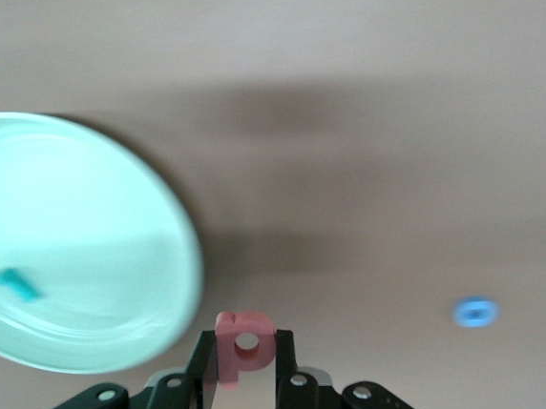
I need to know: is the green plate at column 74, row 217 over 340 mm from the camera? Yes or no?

no

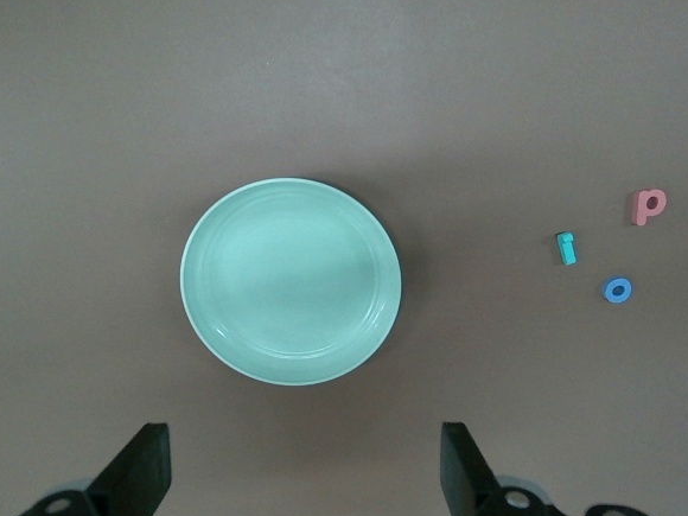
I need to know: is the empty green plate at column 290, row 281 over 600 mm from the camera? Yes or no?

no

